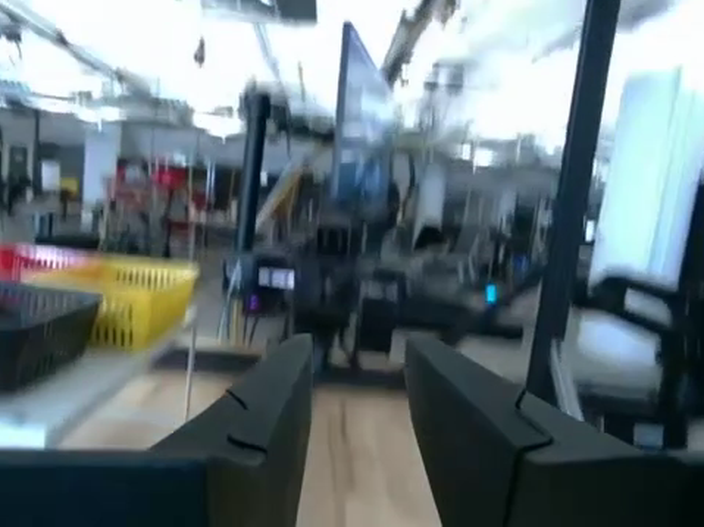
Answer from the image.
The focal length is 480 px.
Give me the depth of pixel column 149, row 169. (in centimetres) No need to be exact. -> 422 centimeters.
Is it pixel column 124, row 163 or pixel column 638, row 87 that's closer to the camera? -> Pixel column 638, row 87.
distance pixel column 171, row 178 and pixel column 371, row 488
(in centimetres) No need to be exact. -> 424 centimeters.
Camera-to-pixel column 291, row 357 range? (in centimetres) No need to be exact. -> 9 centimeters.
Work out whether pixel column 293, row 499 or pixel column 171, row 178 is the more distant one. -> Pixel column 171, row 178.
